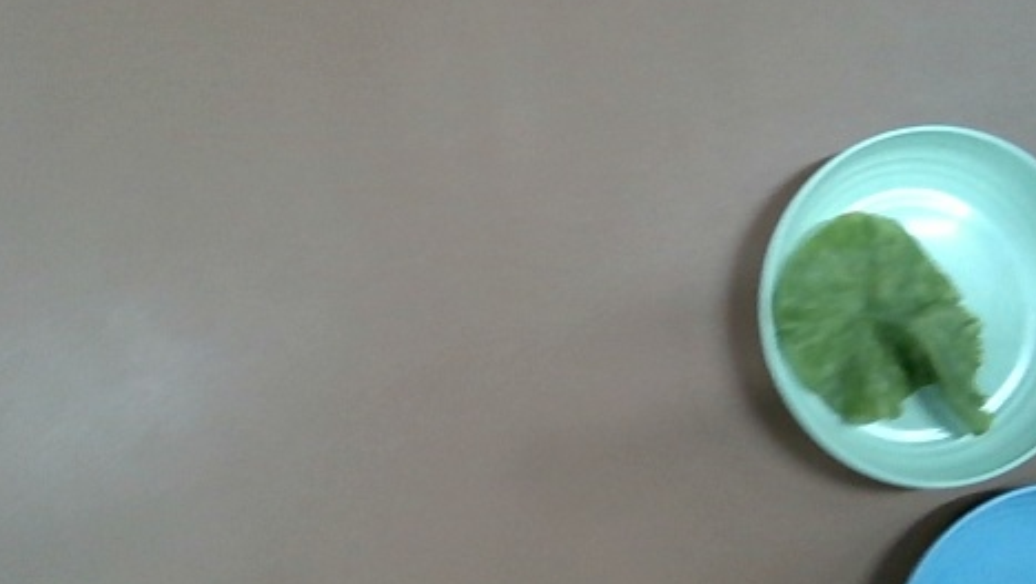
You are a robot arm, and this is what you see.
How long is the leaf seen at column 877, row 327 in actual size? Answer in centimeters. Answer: ~14.5 cm
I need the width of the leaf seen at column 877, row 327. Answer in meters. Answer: ~0.097 m
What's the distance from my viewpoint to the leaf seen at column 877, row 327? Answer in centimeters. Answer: ~47.6 cm
